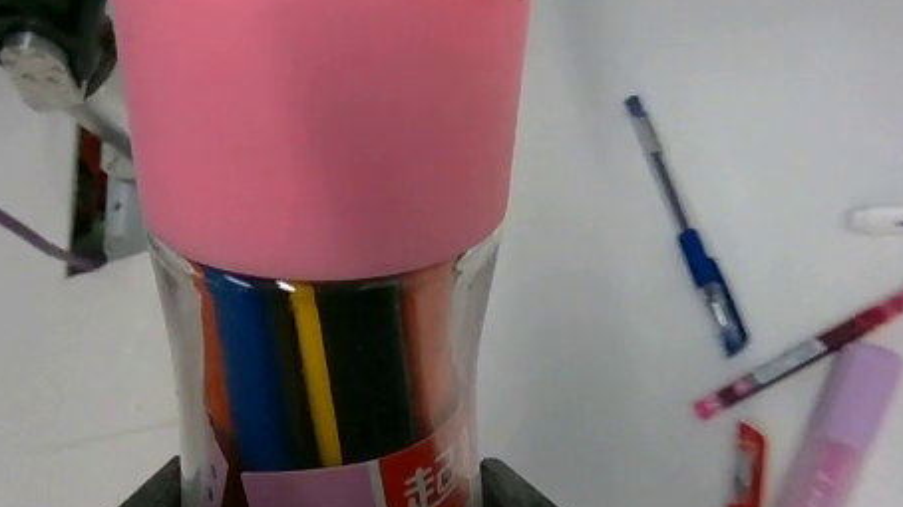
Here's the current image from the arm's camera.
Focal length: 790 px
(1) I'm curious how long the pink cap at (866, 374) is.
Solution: 4.4 cm
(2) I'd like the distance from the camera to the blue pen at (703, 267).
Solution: 36.9 cm
